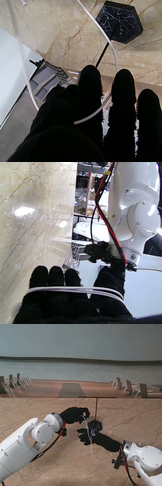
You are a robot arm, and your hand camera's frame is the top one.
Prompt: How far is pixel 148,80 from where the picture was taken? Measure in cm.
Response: 39.9 centimetres.

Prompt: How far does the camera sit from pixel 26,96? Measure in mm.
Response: 927 millimetres.

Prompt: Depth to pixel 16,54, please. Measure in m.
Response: 1.486 metres.

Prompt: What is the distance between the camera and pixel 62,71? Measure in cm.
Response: 93.2 centimetres.

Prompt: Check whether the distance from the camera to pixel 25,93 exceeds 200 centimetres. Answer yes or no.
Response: No.

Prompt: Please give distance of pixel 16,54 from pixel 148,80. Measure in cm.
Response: 148.8 centimetres.

